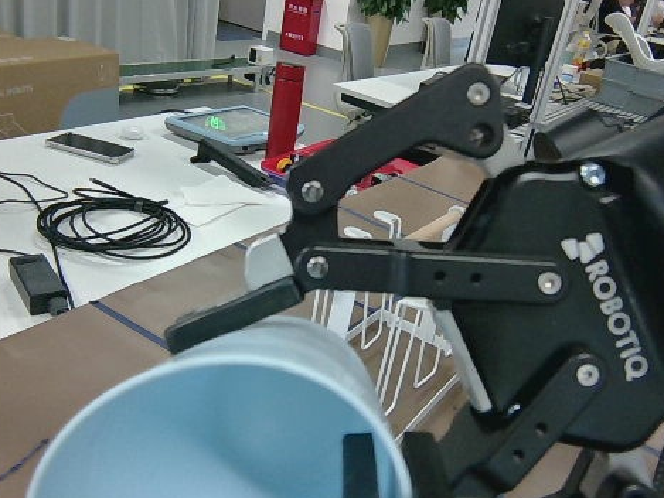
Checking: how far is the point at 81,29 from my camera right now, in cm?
Roughly 386.8 centimeters from the viewpoint.

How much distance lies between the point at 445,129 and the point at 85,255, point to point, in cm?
Roughly 92.0 centimeters in a straight line.

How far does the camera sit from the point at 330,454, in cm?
21.1 centimeters.

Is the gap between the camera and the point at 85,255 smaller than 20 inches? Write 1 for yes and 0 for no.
0

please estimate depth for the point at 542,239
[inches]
Around 6.5 inches.

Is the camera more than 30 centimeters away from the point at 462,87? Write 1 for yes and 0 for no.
0

